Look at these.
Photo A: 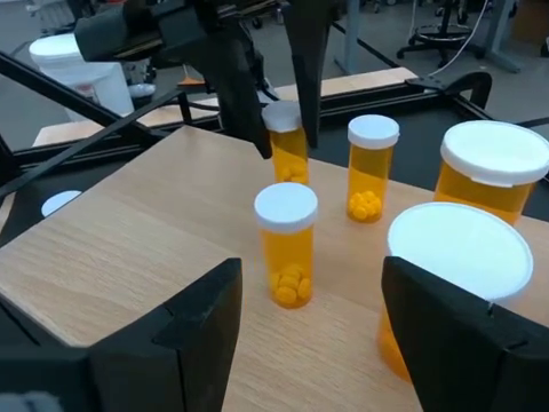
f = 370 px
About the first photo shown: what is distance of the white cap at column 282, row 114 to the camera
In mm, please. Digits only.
211
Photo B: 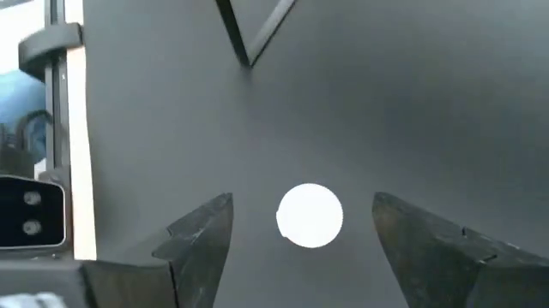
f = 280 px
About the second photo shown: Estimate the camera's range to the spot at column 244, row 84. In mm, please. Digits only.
207
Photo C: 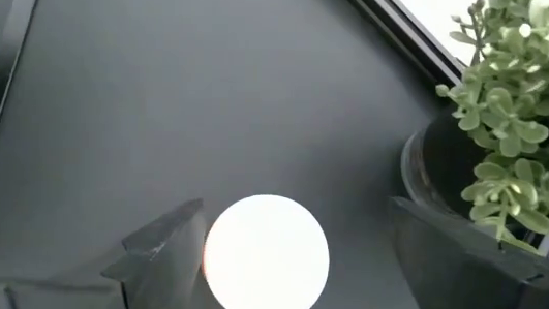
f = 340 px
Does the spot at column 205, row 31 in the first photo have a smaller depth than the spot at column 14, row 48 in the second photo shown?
yes
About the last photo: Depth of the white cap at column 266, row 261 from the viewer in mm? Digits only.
112
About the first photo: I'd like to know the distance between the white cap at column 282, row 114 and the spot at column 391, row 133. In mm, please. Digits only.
61
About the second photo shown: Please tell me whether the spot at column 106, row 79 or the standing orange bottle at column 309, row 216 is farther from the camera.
spot at column 106, row 79
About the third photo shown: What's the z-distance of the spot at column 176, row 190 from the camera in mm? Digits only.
181
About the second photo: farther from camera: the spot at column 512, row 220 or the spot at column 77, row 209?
spot at column 77, row 209
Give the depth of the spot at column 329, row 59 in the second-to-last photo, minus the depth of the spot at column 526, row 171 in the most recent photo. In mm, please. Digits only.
105
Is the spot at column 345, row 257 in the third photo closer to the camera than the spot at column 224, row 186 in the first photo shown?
yes
